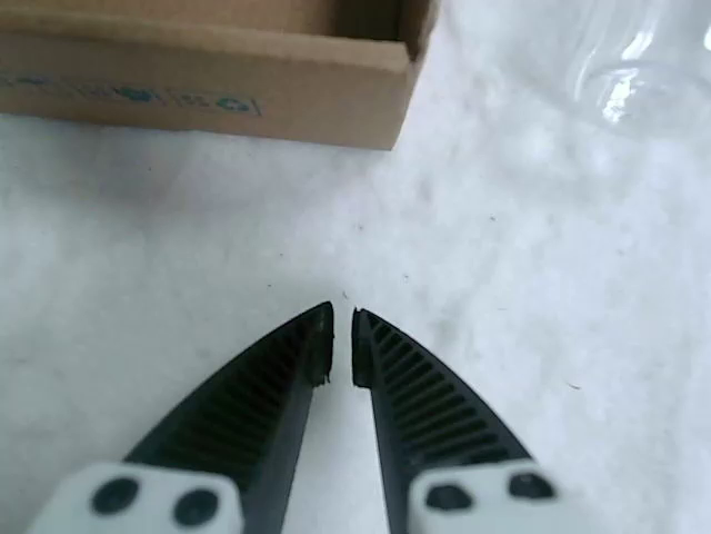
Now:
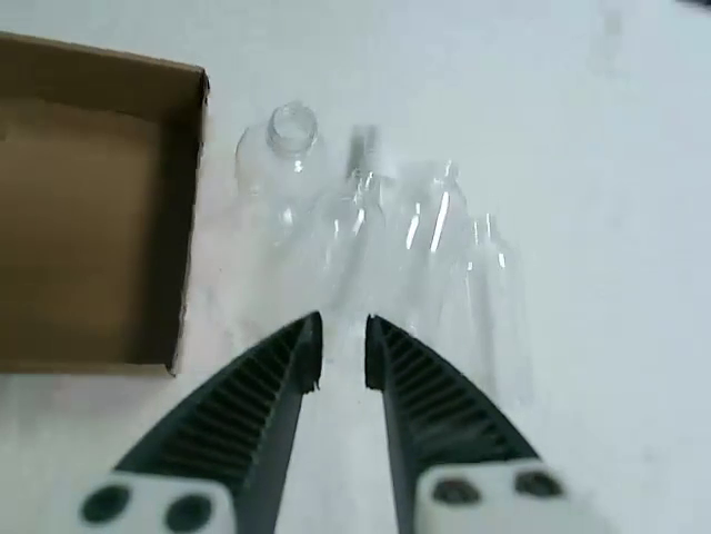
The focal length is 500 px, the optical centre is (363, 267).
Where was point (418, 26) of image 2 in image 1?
out of view
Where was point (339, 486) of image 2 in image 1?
[680, 381]
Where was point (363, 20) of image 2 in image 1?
out of view
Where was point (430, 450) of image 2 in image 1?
on the gripper
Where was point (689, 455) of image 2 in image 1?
out of view
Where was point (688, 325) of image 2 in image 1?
out of view
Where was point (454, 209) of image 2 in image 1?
out of view
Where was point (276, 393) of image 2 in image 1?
on the gripper
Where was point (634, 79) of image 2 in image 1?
out of view
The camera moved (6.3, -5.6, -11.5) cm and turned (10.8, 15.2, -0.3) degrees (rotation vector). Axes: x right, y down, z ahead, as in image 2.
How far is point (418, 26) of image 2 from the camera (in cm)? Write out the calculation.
In image 1: out of view, so can't triangulate
Depth by eye ~ 38.3 cm
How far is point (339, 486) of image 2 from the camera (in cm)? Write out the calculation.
In image 1: (680, 381)
Lens distortion: small
Corrected for the turn = (680, 381) rotated by (-10.8, -15.2, 0.3) degrees = (529, 467)
Disparity in x = 529 - 339 = 190 px
Pixels from centre = 529 - 363 = 166 px
Depth = (focal length * move right - pixels from centre * move ahead) / disparity = (500 * 6.3 - 166 * (-11.5)) / 190 = (3150 - (-1909)) / 190 = 5059 / 190 = 26.6 cm
